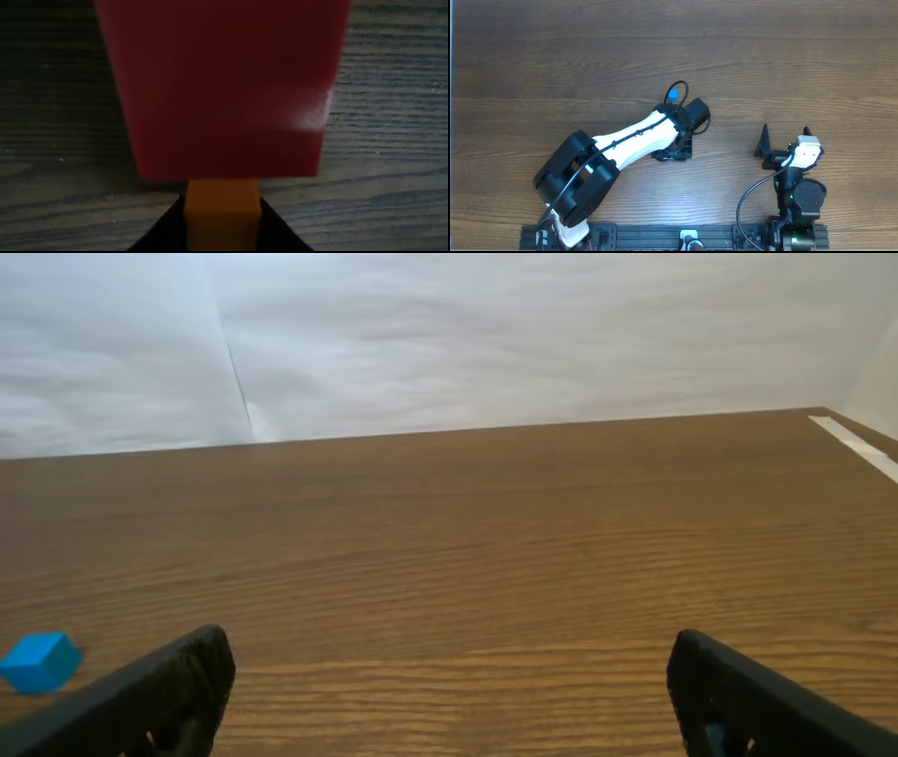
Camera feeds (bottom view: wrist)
[request] The blue cube at (x=40, y=661) is the target. How far do I shift sideways and vertically to align? Answer in a sentence.
[reply] Slide 26.2 centimetres left and 14.9 centimetres down.
[request] Determine the axial distance between the fingertips and the blue cube at (x=40, y=661). Answer in a sentence.
[reply] The blue cube at (x=40, y=661) is 13.2 centimetres ahead.
